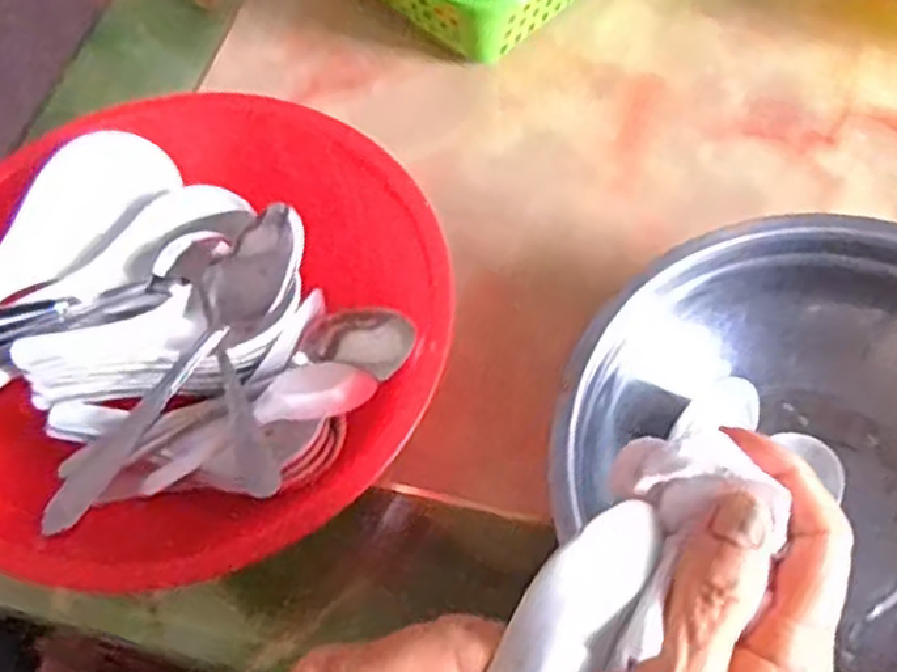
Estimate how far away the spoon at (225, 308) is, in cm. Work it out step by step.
Opposite edges: (286, 205), (43, 534)
Physical size across the view ≈ 18.8 cm
Apparent size = √((286 - 43)² + (534 - 205)²) = 409 px
Focal length ≈ 910 px
Depth = focal length × physical size / apparent size = 910 × 18.8 / 409 = 41.8 cm
